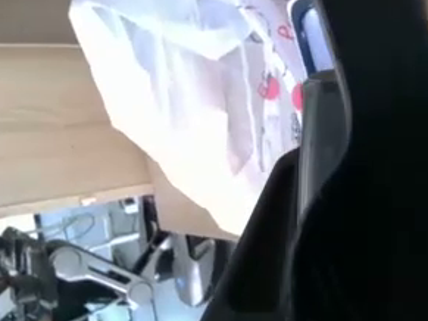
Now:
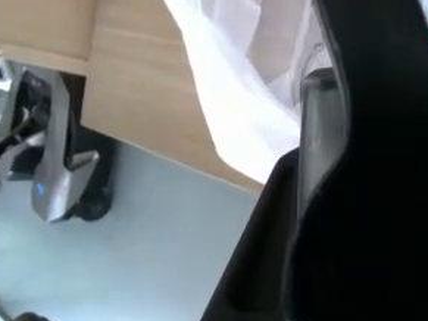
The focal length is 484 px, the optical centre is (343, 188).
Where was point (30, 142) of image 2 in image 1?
[162, 247]
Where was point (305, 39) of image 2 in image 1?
[255, 127]
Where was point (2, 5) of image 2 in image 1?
[85, 168]
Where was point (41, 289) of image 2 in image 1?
out of view
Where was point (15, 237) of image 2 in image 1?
out of view
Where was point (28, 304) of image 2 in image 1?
out of view
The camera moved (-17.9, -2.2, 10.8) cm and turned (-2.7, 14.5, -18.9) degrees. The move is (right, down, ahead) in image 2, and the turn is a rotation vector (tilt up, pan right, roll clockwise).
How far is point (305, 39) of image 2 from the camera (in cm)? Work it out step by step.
In image 1: (255, 127)
Lens distortion: small
With the camera's turn undone = (255, 127) rotated by (2.7, -14.5, 18.9) degrees = (152, 50)
Shift in x = 152 - 305 = -153 px
Pixels from centre = 152 - 343 = -191 px
Depth = (focal length × move right - pixels from centre × move ahead) / shift = (484 × (-17.9) - (-191) × 10.8) / (-153) = (-8663.6 - (-2062.8)) / (-153) = -6600.8 / (-153) = 43.1 cm
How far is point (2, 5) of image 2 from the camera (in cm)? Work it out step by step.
In image 1: (85, 168)
Lens distortion: small
With the camera's turn undone = (85, 168) rotated by (2.7, -14.5, 18.9) degrees = (-71, 17)
Shift in x = -71 - 2 = -73 px
Pixels from centre = -71 - 343 = -414 px
Depth = (focal length × move right - pixels from centre × move ahead) / shift = (484 × (-17.9) - (-414) × 10.8) / (-73) = (-8663.6 - (-4471.2)) / (-73) = -4192.4 / (-73) = 57.4 cm
